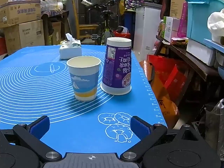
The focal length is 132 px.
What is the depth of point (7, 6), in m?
0.787
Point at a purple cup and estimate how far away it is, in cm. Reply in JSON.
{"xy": [117, 67], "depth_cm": 28.1}
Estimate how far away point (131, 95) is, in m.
0.306
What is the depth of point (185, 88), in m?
0.599
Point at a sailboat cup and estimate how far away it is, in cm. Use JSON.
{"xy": [84, 78], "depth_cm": 25.4}
